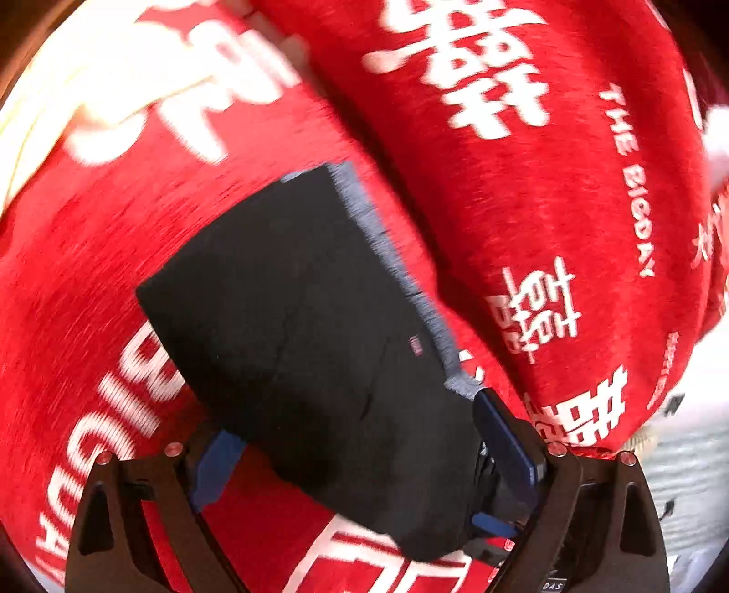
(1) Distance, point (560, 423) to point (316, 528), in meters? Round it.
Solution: 0.64 meters
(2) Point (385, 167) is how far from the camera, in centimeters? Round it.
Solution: 27 centimeters
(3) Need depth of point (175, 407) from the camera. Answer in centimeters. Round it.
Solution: 10 centimeters
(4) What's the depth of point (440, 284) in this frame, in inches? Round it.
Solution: 14 inches
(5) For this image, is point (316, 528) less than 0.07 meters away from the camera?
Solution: No
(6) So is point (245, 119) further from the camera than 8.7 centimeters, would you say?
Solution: Yes
